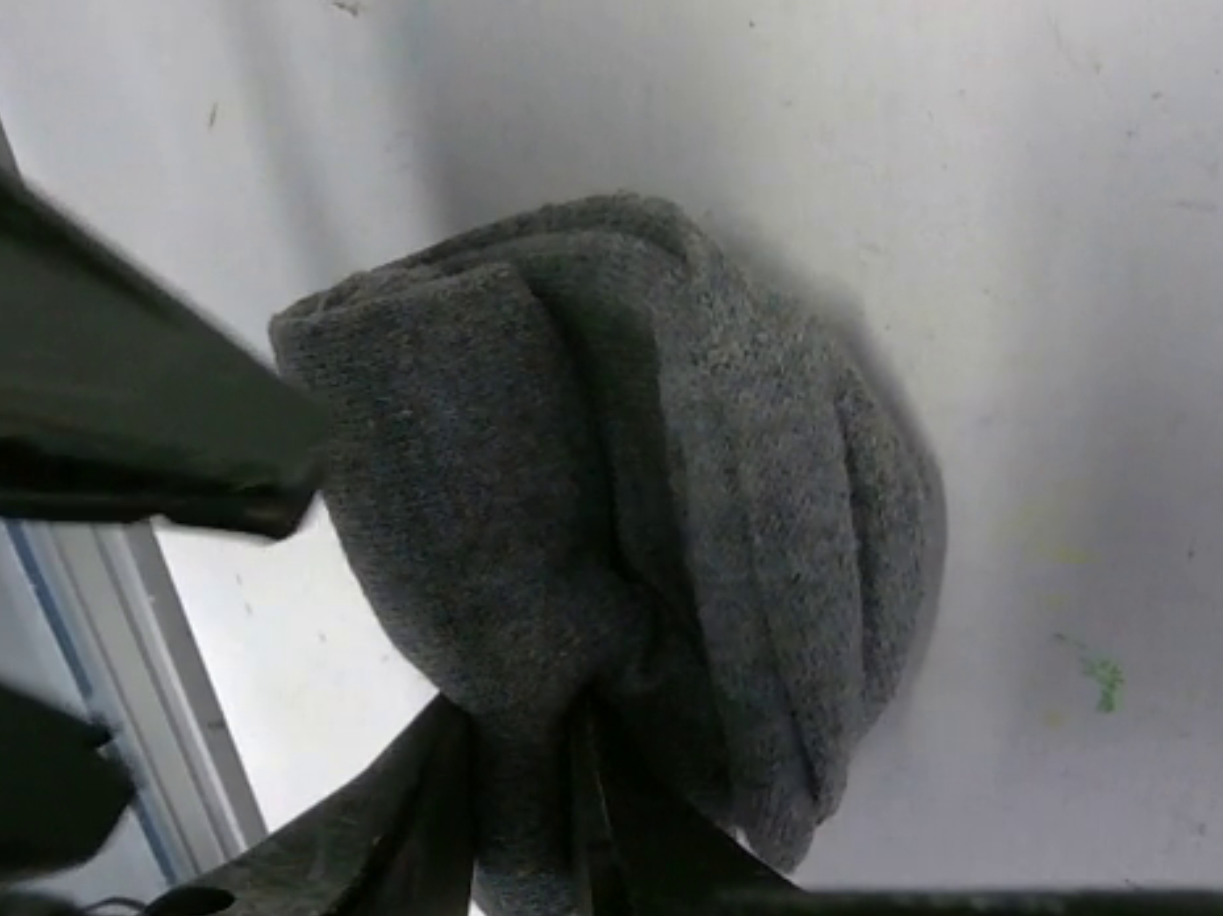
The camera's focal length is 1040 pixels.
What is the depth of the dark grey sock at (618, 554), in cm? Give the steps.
Actual span ≈ 6.6 cm
Endpoints: (396, 639), (915, 441)
Span in pixels = √((915 - 396)² + (639 - 441)²) = 555 px
Depth = focal length · actual span / span in pixels = 1040 · 6.6 / 555 = 12.4 cm
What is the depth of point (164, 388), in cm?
6.5
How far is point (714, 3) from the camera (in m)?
0.108
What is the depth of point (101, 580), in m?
0.284
